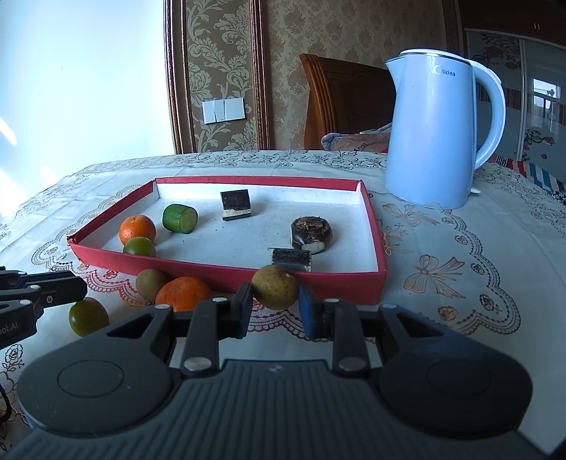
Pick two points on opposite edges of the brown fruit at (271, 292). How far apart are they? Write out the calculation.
True size ≈ 2.3 cm
Edges: (264, 306), (284, 270)
Size in pixels = √((284 − 264)² + (306 − 270)²) = 41 px
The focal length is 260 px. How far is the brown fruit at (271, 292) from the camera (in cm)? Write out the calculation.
Depth = focal length × true size / size in pixels = 260 × 2.3 / 41 = 14.6 cm
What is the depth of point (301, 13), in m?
1.01
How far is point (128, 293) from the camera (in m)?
0.21
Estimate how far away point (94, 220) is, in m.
0.28
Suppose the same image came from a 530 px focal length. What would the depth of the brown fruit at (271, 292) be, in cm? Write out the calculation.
Depth = focal length × true size / size in pixels = 530 × 2.3 / 41 = 29.7 cm
